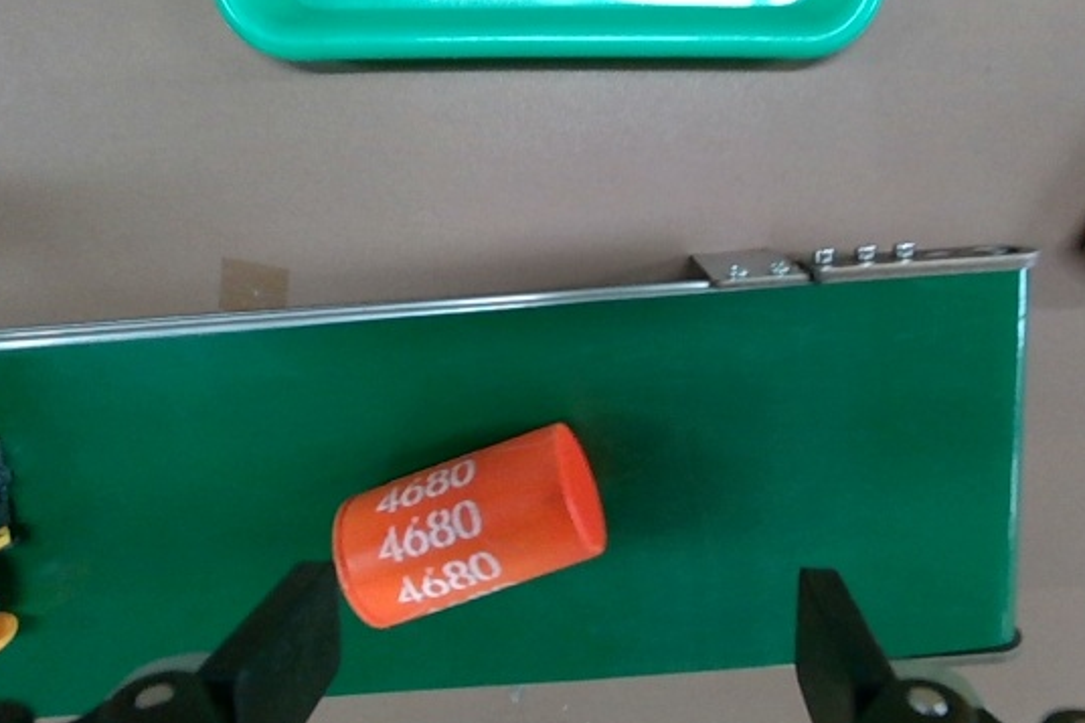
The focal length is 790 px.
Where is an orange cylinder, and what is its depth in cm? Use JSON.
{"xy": [470, 525], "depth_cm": 24.0}
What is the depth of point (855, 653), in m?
0.117
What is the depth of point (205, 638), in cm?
29.3
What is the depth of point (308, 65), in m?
0.319
